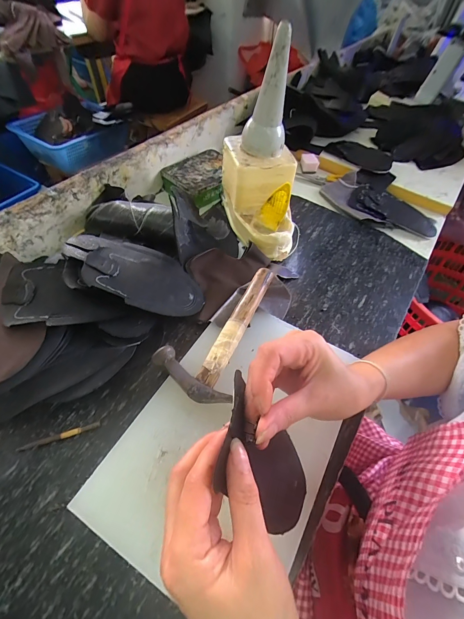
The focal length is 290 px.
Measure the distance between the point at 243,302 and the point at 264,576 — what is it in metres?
0.278

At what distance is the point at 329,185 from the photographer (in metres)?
0.663

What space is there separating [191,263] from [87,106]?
126.7 centimetres

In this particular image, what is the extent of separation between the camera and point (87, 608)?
0.784ft

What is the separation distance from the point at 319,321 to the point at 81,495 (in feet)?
1.149

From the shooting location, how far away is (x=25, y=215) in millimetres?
420

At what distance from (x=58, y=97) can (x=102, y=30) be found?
30.7 centimetres

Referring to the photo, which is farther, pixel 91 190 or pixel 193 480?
pixel 91 190

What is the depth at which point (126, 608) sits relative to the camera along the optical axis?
240 mm

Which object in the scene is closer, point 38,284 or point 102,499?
point 102,499

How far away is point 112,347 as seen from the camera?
1.201 feet

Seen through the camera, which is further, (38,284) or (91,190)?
(91,190)

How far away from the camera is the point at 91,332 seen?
355mm

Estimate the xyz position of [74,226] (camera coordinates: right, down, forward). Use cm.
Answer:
(-27.5, -14.5, 49.8)

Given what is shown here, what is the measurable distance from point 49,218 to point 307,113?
2.106 feet

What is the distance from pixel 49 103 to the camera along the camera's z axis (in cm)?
113.1

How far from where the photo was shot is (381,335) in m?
0.416

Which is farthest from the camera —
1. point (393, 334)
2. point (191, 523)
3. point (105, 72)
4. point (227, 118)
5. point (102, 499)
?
point (105, 72)

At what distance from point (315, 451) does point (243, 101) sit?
78.1cm

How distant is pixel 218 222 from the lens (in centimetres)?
53.8

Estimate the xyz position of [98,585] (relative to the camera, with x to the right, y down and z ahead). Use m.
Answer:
(-0.116, 0.239, 0.247)

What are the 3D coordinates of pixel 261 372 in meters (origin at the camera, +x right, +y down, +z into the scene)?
(0.021, 0.044, 0.198)

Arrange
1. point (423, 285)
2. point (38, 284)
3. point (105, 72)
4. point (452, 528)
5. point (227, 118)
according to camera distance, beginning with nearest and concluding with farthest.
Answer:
point (452, 528) < point (38, 284) < point (423, 285) < point (227, 118) < point (105, 72)
